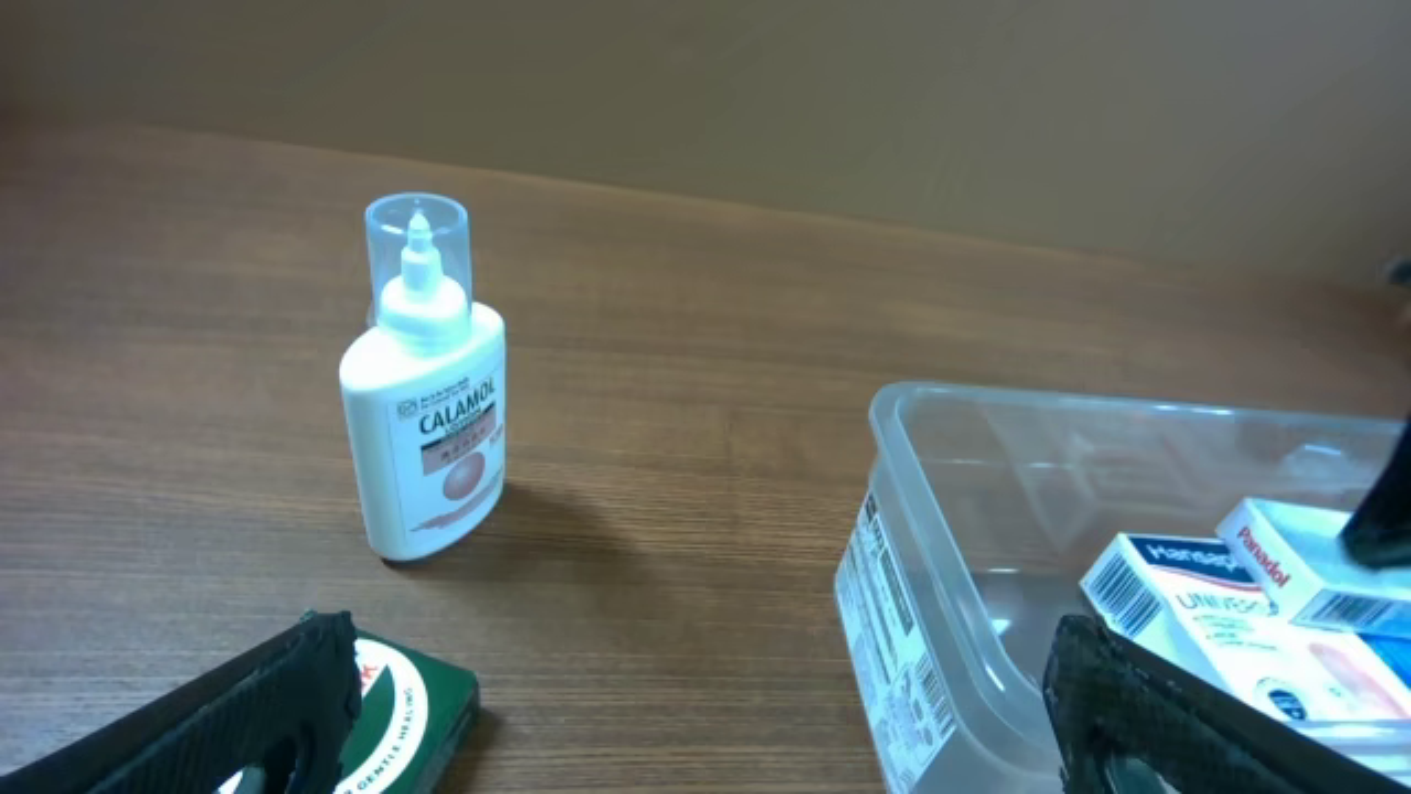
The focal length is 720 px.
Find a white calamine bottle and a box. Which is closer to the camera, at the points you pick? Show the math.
White calamine bottle: at (424, 365), depth: about 22.9 cm
Box: at (1330, 594), depth: about 27.1 cm
Comparison: 22.9 < 27.1
Closer to the camera: white calamine bottle
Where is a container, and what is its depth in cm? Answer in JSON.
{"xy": [1017, 473], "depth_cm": 28.7}
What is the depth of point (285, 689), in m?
0.08
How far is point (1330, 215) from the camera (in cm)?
62.9
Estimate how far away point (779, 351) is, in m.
0.44
